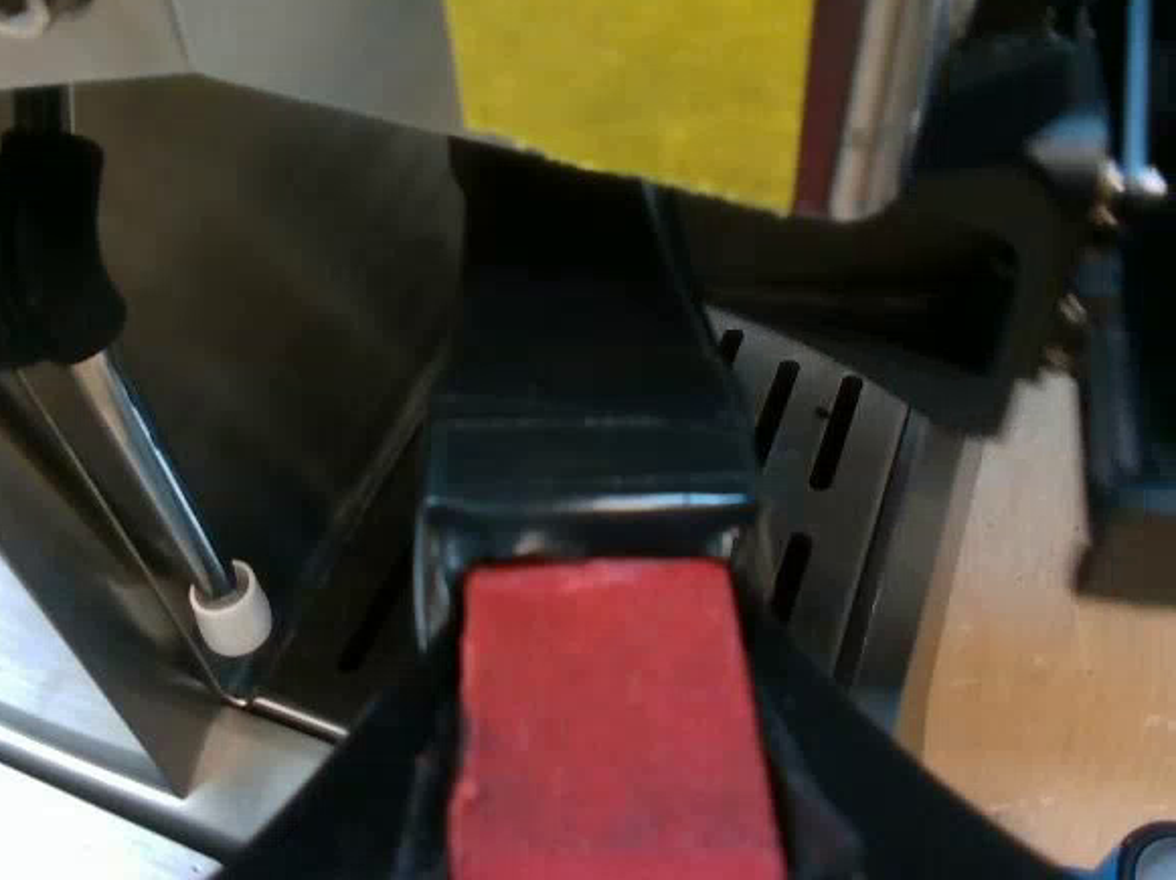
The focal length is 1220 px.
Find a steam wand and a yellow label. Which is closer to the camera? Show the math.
Steam wand: at (154, 476), depth ≈ 19.3 cm
Yellow label: at (630, 31), depth ≈ 7.9 cm
Comparison: 7.9 < 19.3
Answer: yellow label
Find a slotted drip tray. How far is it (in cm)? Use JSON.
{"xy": [802, 456], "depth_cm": 28.1}
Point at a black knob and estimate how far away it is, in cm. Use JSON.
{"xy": [3, 253], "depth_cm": 14.8}
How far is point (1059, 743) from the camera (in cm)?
29.4
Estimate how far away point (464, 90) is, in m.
0.088
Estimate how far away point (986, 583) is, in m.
0.323
